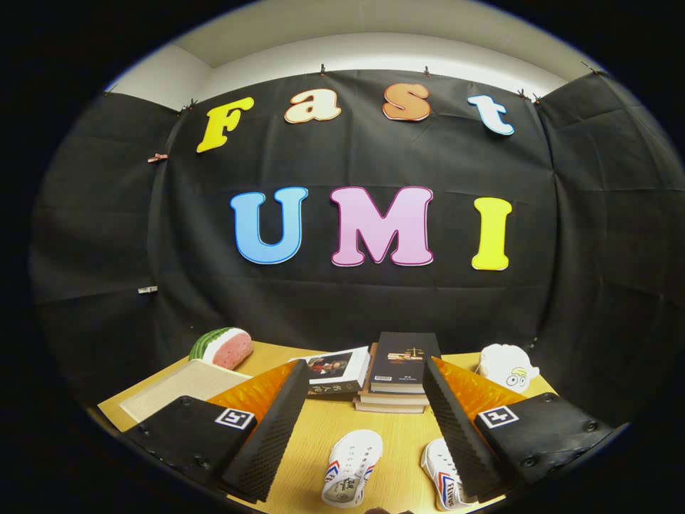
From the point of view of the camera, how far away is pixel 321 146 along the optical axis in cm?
83.3

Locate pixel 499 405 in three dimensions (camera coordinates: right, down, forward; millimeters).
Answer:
(66, 75, 64)

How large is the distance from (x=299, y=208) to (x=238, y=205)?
275 mm

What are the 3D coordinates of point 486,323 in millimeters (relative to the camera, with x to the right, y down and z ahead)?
(589, 313, 801)

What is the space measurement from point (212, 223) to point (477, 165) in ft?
3.755

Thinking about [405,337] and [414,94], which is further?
[414,94]

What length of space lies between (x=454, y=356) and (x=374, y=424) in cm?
41.4

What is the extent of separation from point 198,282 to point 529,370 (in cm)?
127.5

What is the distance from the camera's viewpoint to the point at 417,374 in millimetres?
426

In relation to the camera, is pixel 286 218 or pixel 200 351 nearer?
pixel 200 351

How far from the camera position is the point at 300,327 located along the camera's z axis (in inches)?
35.82

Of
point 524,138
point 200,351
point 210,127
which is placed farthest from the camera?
point 210,127

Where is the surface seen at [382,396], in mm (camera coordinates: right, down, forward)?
(76, 343, 413)

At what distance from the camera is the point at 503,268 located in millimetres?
774

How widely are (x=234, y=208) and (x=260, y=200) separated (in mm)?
132

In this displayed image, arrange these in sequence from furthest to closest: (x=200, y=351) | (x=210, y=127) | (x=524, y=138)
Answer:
(x=210, y=127), (x=524, y=138), (x=200, y=351)

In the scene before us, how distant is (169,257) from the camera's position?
3.002ft

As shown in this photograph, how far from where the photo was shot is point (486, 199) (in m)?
0.761

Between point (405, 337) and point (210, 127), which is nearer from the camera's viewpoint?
point (405, 337)

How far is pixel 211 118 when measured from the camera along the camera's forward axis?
0.880m

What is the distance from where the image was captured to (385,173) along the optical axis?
0.812 meters

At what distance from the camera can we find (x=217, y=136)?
0.883m

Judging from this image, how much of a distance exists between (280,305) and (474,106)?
133.9 cm
